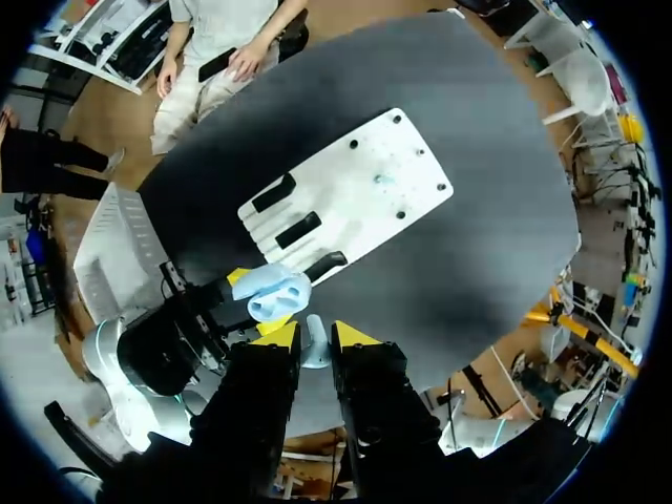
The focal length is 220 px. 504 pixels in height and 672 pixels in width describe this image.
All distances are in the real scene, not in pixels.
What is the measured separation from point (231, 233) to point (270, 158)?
132 millimetres

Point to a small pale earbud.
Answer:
[313, 339]

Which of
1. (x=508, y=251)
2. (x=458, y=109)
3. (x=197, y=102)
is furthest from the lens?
(x=197, y=102)

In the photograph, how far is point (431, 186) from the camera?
295 mm

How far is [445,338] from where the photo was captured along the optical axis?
334 millimetres

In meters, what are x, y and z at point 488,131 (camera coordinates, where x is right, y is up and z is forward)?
(0.296, 0.204, 0.279)

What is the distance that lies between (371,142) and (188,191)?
309mm

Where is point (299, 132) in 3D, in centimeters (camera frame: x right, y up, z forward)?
(-3.6, 16.9, 30.4)

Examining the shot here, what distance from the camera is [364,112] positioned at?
0.962 ft

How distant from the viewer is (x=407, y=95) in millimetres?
283

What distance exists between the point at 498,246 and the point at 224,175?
482 mm

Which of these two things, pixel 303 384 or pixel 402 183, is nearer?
pixel 402 183

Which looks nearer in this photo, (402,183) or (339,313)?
(402,183)

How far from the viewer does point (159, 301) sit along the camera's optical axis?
11.31 inches

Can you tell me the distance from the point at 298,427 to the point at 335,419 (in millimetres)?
96

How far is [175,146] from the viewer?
0.32 m

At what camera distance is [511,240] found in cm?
30.2

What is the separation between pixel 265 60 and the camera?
0.48 meters
